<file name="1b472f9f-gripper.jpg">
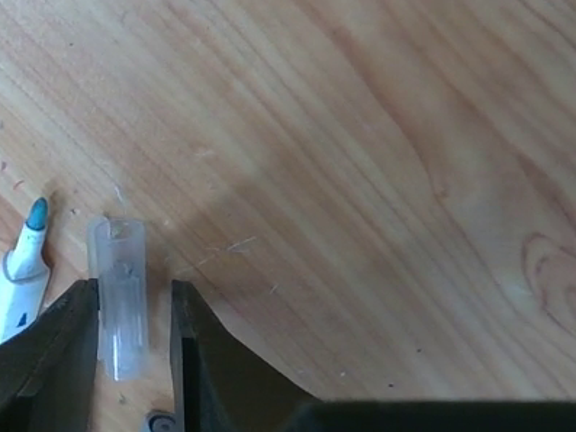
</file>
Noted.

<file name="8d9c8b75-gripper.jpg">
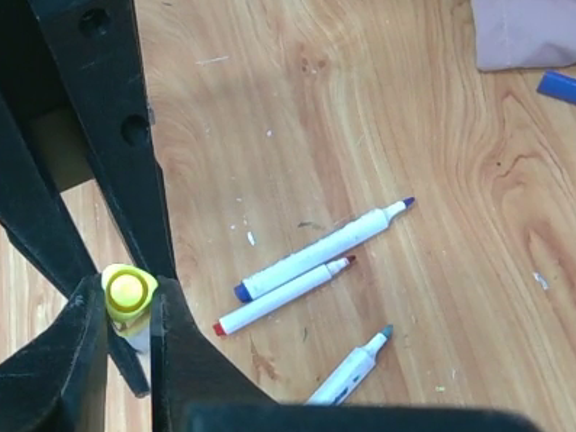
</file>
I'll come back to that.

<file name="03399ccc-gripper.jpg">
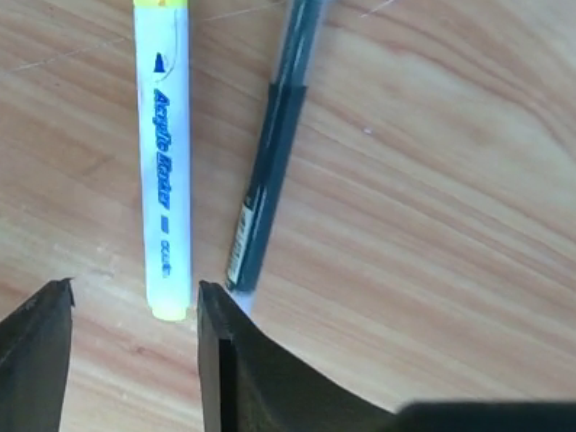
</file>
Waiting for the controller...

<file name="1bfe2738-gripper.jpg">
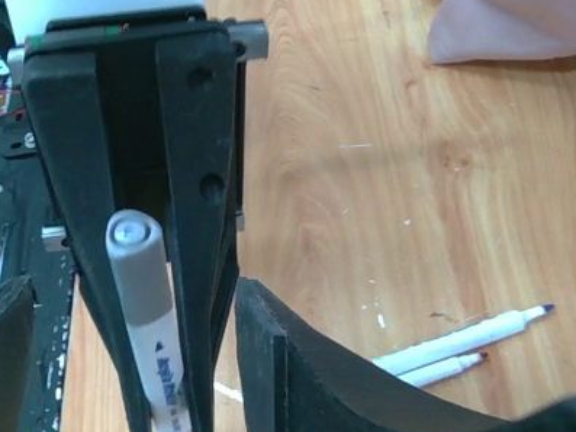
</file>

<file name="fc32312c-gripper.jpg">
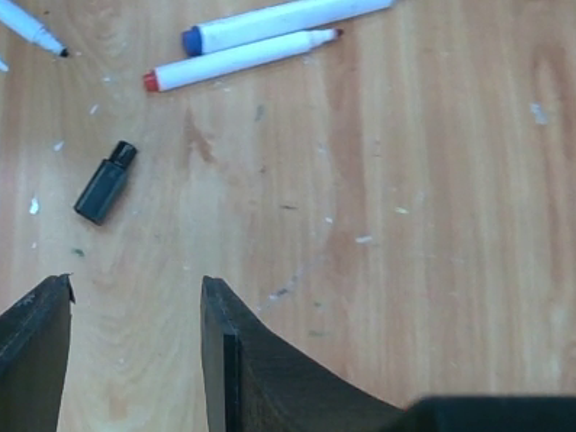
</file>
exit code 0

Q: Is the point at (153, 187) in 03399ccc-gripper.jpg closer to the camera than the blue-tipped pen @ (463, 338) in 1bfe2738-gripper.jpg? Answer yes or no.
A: Yes.
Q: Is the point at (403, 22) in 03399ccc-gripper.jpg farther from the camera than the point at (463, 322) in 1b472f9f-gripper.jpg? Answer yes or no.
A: Yes.
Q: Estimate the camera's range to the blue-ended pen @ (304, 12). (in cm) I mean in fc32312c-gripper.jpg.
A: 26.5 cm.
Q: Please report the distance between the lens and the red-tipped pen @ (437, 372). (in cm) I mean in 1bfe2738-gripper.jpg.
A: 37.6 cm.
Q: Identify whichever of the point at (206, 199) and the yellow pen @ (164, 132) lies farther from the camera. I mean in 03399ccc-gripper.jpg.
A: The point at (206, 199).
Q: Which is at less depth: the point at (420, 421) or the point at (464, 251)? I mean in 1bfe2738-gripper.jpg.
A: The point at (420, 421).
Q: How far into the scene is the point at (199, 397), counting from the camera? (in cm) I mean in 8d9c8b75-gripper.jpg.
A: 7.8 cm.
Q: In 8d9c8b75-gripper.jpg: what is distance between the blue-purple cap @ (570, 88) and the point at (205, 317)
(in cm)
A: 23.9 cm.
